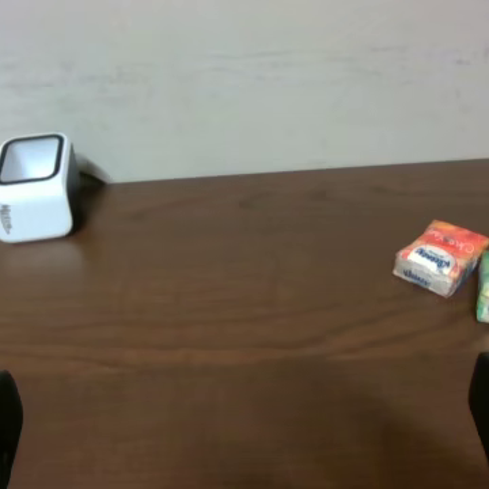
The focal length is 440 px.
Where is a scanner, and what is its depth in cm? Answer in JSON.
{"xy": [33, 186], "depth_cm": 45.3}
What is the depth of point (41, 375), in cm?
32.3
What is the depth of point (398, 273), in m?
0.388
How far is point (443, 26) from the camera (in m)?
0.498
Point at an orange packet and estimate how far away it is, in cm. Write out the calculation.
Pixel: (440, 256)
Edges: (412, 243), (471, 269)
Span in pixels = sqrt((471 - 412)**2 + (269 - 243)**2) = 64 px
Actual span ~ 5.1 cm
Depth = focal length * actual span / span in pixels = 440 * 5.1 / 64 = 35.1 cm
